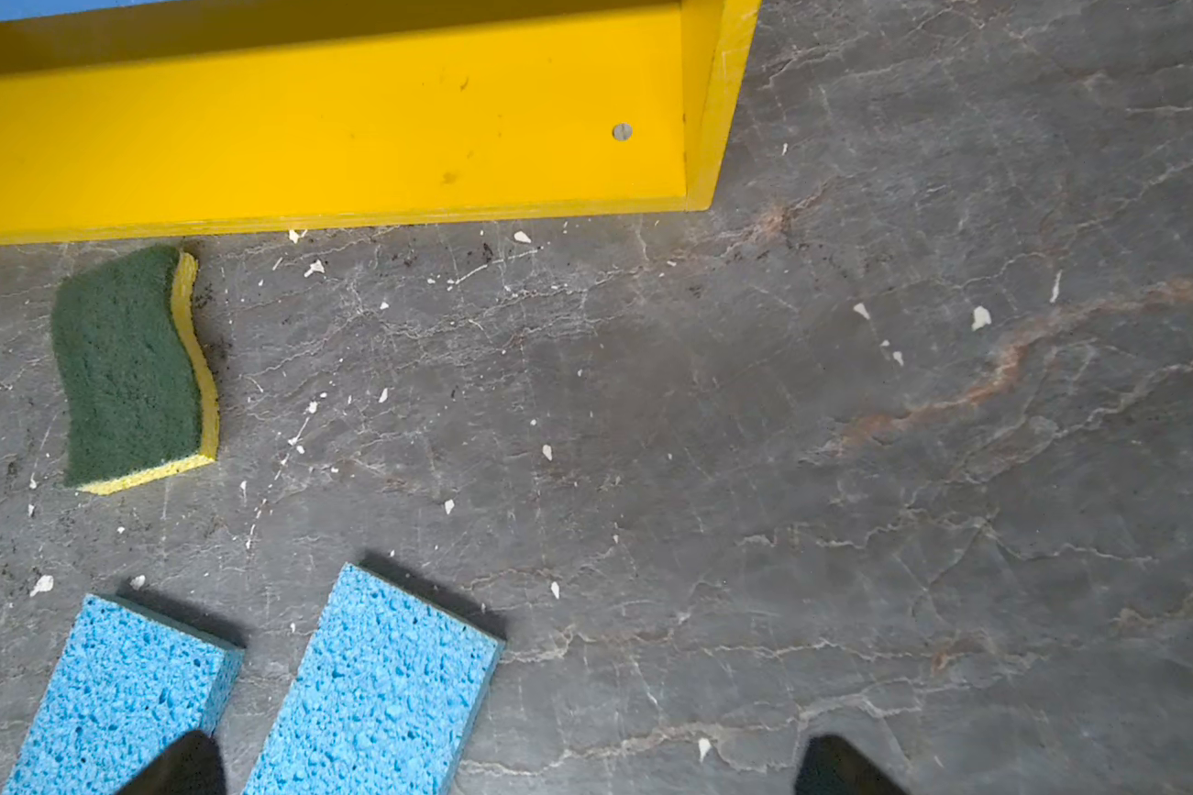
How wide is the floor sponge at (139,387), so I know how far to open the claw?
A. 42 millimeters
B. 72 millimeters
B
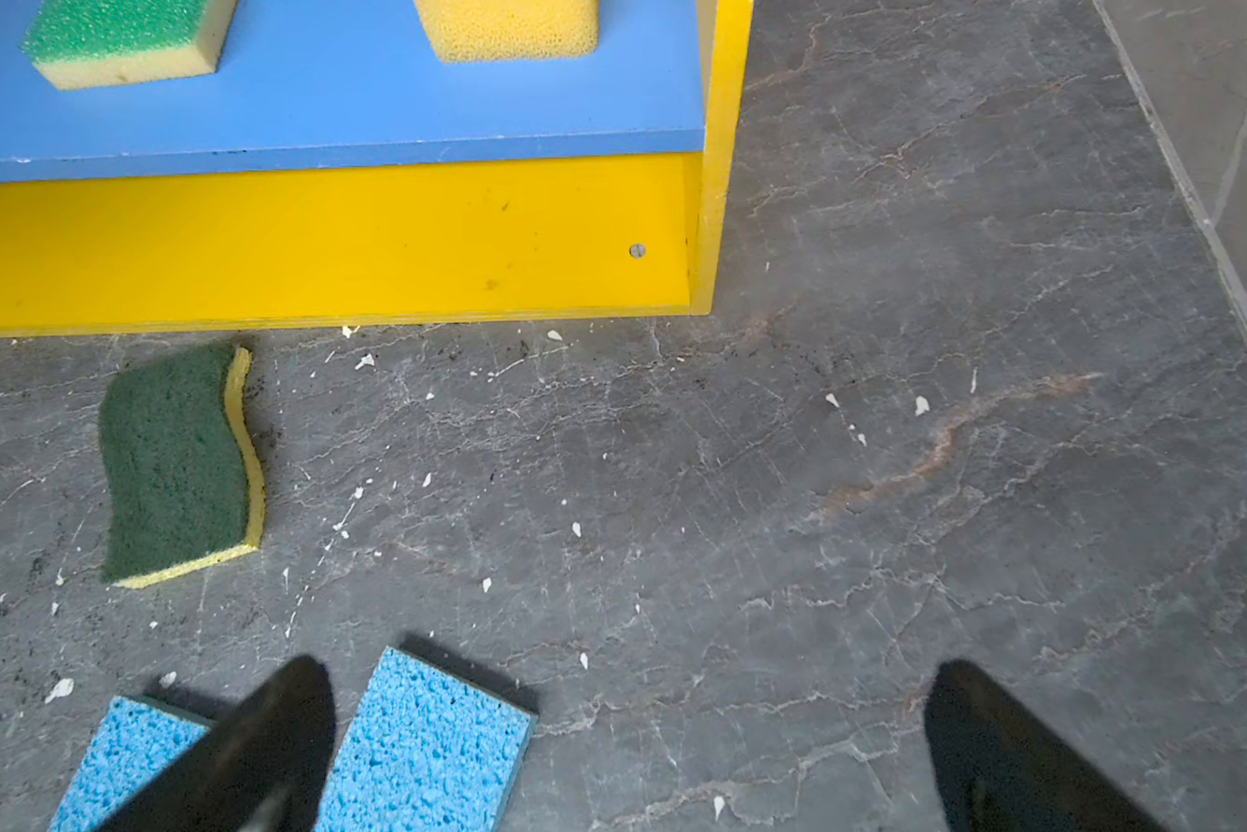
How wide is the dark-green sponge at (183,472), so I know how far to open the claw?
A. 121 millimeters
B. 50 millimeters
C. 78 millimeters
C
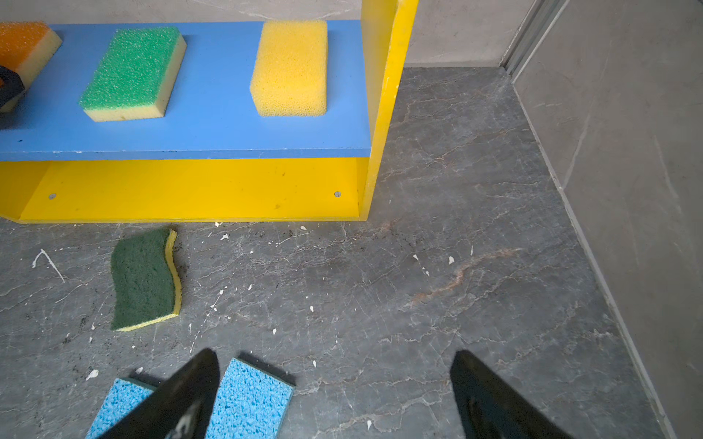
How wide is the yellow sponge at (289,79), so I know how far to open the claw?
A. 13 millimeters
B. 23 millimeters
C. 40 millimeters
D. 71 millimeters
D
